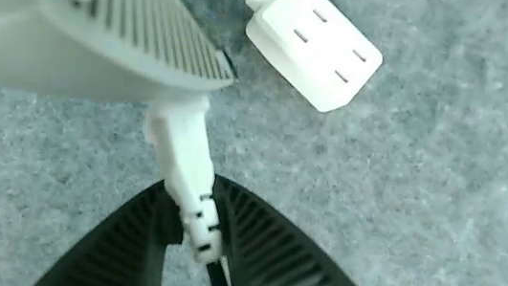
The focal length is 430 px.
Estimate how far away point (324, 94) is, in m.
0.164
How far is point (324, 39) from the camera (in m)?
0.165
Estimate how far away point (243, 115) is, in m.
0.182
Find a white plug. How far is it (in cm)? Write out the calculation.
Position in the image: (300, 33)
Endpoints: (277, 70), (338, 10)
Size in the image = sqrt((338 - 277)^2 + (70 - 10)^2) = 86 px
Physical size: about 3.3 cm
Distance = focal length * physical size / size in the image = 430 * 3.3 / 86 = 16.5 cm
